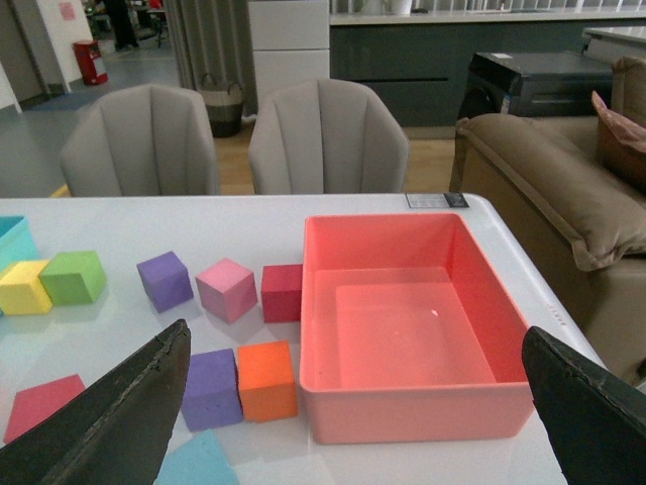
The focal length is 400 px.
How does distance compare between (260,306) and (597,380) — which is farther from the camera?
(260,306)

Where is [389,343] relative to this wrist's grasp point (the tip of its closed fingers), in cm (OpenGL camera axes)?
(7.9, -10.5, -43.3)

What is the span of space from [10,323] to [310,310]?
442 millimetres

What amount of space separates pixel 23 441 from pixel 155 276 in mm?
544

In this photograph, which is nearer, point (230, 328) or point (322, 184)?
point (230, 328)

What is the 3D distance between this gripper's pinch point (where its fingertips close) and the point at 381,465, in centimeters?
36.5

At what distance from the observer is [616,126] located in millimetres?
1165

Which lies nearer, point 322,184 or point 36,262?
point 36,262

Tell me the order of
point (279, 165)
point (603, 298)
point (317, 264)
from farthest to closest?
point (279, 165)
point (603, 298)
point (317, 264)

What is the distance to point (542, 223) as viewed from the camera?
3.664 ft

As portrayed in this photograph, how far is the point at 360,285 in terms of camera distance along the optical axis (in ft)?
2.084

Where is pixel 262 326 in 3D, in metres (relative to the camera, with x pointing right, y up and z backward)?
(-0.085, -0.112, -0.568)

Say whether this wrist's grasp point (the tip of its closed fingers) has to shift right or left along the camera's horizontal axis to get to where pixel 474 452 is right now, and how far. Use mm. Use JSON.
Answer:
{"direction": "right", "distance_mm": 148}

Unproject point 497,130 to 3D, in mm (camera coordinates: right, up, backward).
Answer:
(631, 422, -1452)

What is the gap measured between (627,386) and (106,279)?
0.713m

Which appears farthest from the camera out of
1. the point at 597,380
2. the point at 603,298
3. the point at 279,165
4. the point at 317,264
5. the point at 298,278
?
the point at 279,165

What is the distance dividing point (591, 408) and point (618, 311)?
1099 mm

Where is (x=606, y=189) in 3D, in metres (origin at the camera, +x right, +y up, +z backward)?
(0.721, 0.147, -1.016)

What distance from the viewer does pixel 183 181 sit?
3.873ft

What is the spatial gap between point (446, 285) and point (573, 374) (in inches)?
22.51

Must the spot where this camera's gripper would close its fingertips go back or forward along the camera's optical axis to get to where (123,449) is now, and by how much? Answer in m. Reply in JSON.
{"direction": "back", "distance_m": 0.028}

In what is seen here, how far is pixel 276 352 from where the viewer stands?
1.465 ft

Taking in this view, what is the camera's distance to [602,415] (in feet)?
0.243

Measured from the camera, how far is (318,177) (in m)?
1.190

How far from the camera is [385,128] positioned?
1.117 m

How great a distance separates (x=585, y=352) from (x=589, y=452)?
0.539 metres

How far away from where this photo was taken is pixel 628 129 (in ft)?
3.725
